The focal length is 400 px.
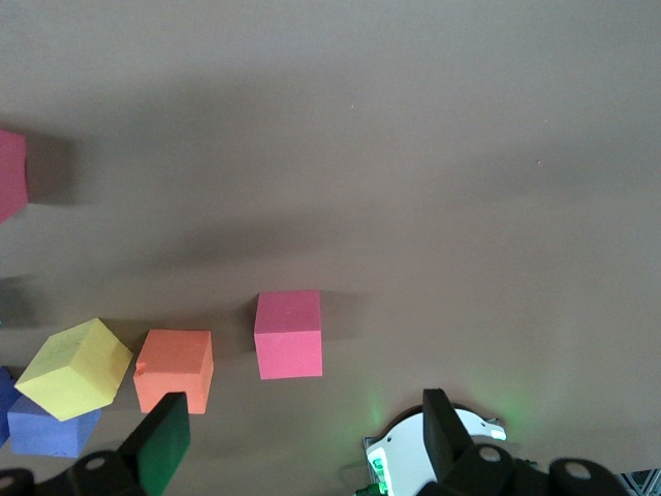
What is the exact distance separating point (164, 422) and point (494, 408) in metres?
0.508

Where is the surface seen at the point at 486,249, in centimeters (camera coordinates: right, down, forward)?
(15.1, 0.0, 39.2)

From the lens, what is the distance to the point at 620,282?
1.396 feet

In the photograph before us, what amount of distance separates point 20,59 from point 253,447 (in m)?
0.491

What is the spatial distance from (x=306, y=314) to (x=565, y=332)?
31.0cm

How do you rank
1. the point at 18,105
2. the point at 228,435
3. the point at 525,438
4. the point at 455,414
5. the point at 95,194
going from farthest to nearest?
the point at 525,438
the point at 228,435
the point at 95,194
the point at 18,105
the point at 455,414

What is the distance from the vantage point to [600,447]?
59.7cm

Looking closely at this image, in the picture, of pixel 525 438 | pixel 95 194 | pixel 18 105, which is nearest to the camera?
pixel 18 105

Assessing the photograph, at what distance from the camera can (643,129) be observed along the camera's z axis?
0.337 meters

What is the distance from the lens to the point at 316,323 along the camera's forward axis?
0.363m

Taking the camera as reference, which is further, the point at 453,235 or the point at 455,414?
the point at 453,235

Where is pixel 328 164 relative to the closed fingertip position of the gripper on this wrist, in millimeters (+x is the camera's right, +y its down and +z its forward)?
(8, -131, 172)

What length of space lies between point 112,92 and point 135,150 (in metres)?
0.045

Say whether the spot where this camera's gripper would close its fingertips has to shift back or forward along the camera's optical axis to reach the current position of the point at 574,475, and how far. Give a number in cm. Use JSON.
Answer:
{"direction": "back", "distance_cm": 7.1}

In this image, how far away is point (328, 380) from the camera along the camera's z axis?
477 millimetres

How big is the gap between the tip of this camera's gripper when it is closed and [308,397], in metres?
0.349

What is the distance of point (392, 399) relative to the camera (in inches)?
19.83

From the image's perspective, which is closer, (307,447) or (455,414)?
(455,414)

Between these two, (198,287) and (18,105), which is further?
(198,287)

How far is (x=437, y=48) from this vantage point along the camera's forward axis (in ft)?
0.963

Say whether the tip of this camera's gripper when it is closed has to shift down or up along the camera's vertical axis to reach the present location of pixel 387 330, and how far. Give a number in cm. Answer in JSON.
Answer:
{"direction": "down", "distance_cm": 2.9}

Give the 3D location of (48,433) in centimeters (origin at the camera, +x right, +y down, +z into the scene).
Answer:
(-28.4, 18.4, 39.6)

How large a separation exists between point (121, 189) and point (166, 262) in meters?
0.078

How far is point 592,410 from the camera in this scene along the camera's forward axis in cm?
54.6

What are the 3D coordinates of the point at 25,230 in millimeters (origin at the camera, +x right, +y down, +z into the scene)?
(-270, -16, 347)

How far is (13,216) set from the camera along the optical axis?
0.340 m

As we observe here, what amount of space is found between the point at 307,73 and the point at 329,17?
41 millimetres
